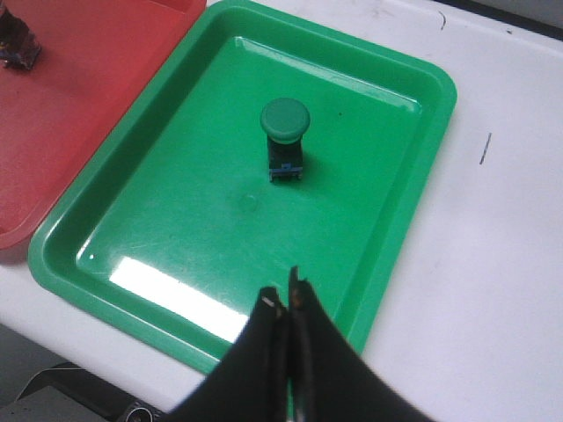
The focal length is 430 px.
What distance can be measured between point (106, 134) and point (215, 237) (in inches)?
5.24

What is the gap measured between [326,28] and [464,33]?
0.16m

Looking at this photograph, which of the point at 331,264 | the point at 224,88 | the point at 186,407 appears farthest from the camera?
the point at 224,88

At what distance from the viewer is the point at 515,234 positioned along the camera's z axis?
370mm

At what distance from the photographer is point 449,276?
0.35 meters

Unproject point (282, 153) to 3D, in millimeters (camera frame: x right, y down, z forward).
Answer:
(3, -38, 346)

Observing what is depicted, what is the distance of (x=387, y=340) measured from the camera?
332mm

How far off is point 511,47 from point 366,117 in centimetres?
18.3

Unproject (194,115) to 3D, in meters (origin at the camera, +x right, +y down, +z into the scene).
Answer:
(-0.081, -0.082, 0.417)

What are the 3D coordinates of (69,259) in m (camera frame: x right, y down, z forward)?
(-0.167, 0.047, 0.350)

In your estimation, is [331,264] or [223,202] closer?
[331,264]

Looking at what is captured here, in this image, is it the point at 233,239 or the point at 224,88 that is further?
the point at 224,88

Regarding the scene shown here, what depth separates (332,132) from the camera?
411 millimetres

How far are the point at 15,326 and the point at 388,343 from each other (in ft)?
0.93

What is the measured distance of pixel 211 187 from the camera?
0.38 metres

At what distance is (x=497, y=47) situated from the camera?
0.46m

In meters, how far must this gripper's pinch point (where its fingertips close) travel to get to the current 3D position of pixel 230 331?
0.23

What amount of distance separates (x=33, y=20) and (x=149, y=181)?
24.3 cm

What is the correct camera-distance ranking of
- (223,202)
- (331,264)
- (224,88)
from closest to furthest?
(331,264)
(223,202)
(224,88)

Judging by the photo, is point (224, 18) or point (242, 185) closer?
point (242, 185)

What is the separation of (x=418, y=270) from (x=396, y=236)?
41 mm

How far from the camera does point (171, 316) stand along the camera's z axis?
1.102 ft

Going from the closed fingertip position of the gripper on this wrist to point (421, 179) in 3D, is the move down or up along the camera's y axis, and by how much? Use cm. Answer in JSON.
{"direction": "up", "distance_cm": 4.9}

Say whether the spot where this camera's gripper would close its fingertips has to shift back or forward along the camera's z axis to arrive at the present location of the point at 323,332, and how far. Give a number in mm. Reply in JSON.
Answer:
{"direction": "back", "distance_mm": 30}

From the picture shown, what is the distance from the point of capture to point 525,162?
15.76 inches

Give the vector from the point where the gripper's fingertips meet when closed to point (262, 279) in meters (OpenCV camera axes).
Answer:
(-0.016, 0.031, 0.233)

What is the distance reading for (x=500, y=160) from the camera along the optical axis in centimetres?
40.1
